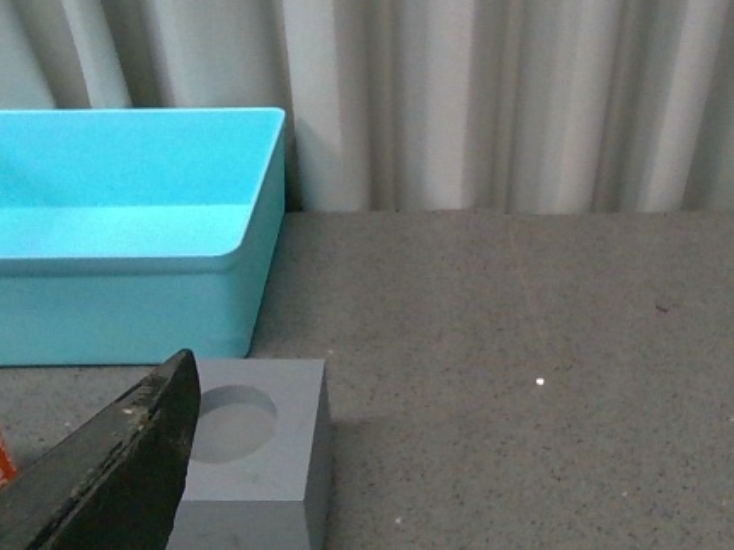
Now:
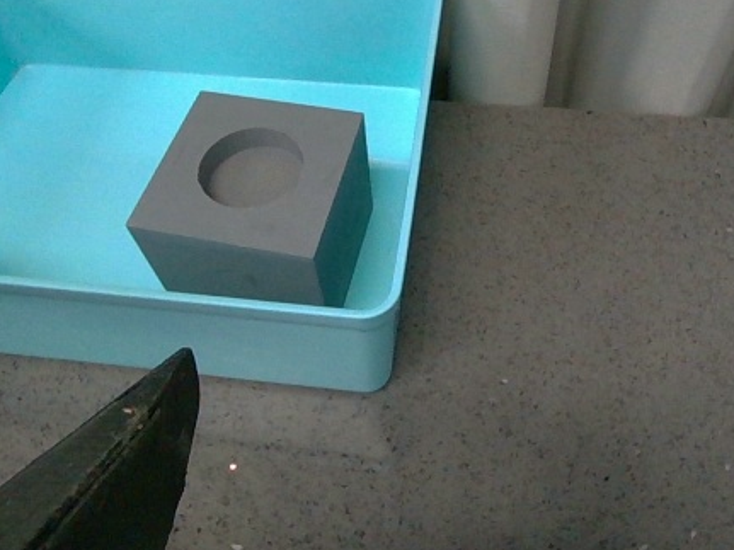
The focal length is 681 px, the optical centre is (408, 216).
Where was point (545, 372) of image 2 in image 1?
[360, 342]
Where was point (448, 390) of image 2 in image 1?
[291, 358]
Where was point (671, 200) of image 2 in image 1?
[451, 248]
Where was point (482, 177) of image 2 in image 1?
[321, 247]
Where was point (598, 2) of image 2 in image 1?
[393, 138]
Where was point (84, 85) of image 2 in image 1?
[29, 219]
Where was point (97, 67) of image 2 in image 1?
[40, 208]
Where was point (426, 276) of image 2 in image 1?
[278, 301]
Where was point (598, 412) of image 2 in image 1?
[395, 359]
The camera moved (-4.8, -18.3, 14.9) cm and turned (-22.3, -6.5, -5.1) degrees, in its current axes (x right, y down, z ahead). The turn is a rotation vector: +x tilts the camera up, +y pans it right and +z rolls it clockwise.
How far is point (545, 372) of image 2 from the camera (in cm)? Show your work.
Same point in image 1: (360, 342)
Lens distortion: small
Without the rotation = (360, 342) rotated by (22.3, 6.5, 5.1) degrees = (439, 72)
Disparity in y = 72 - 372 = -300 px
Pixels from centre = 72 - 216 = -144 px
Depth = (focal length * move down - pixels from centre * move ahead) / disparity = (681 * (-18.3) - (-144) * 14.9) / (-300) = (-12462.3 - (-2145.6)) / (-300) = -10316.7 / (-300) = 34.4 cm
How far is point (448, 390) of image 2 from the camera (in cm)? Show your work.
Same point in image 1: (291, 358)
Lens distortion: small
Without the rotation = (291, 358) rotated by (22.3, 6.5, 5.1) degrees = (370, 82)
Disparity in y = 82 - 390 = -308 px
Pixels from centre = 82 - 216 = -134 px
Depth = (focal length * move down - pixels from centre * move ahead) / disparity = (681 * (-18.3) - (-134) * 14.9) / (-308) = (-12462.3 - (-1996.6)) / (-308) = -10465.7 / (-308) = 34.0 cm
